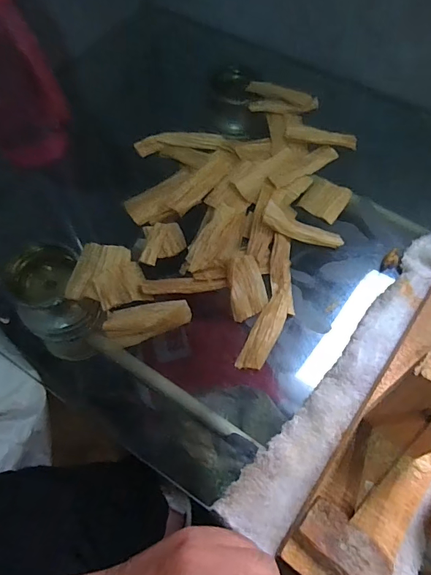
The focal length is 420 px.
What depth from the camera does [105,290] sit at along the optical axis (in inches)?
14.53

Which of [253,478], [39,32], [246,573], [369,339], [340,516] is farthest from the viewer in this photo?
[39,32]

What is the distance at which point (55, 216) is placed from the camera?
60.6 cm

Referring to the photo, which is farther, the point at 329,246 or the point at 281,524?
the point at 329,246

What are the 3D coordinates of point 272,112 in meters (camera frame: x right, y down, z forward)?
(0.067, -0.207, 0.492)

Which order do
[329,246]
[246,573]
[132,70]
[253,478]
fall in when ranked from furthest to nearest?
1. [132,70]
2. [329,246]
3. [253,478]
4. [246,573]

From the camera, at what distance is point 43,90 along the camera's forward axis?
32.2cm

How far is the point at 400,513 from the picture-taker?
273mm

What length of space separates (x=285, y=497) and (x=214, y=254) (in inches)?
8.10

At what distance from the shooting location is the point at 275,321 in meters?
0.348

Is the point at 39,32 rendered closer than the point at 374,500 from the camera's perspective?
No

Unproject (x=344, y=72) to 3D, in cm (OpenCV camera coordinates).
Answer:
(15.8, -26.3, 51.0)

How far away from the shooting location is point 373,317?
14.23 inches

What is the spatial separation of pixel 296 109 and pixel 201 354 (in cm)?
33.4

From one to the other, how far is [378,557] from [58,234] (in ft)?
1.830

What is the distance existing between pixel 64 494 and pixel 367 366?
303mm

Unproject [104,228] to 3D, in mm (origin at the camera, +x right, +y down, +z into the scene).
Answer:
(-177, -94, 663)

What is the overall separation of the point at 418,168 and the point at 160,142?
0.327m

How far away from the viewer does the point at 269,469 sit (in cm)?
30.4

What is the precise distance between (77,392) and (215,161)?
1.304ft

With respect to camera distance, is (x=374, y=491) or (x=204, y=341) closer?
(x=374, y=491)

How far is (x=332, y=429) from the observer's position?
1.032 ft

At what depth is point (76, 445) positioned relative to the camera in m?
0.611
